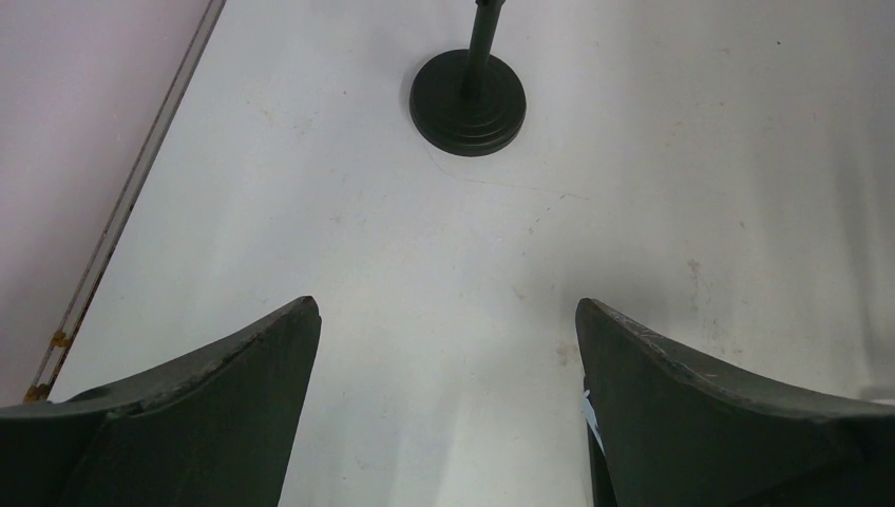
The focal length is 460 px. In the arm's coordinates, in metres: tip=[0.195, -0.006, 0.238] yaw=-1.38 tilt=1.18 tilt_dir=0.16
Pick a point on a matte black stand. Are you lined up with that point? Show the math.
Matte black stand: at (468, 94)
Where the gripper would land, going straight down: (425, 360)
Gap right in the picture ≈ 0.035 m
Gap up in the picture ≈ 0.239 m
Picture right, in the arm's axes = (cos(yaw), sin(yaw)) = (cos(-1.38), sin(-1.38)) = (0.190, -0.982)
Picture up, in the arm's axes = (-sin(yaw), cos(yaw)) = (0.982, 0.190)
Move = gap right · picture right + gap up · picture up = 0.035 · (0.190, -0.982) + 0.239 · (0.982, 0.190) = (0.241, 0.011) m
New position = tip + move = (0.195, -0.006) + (0.241, 0.011) = (0.436, 0.005) m
Length of the move = √(0.241² + 0.011²) = 0.241 m
Lined up (within 0.02 m)? 0.241 ≥ 0.02, so no
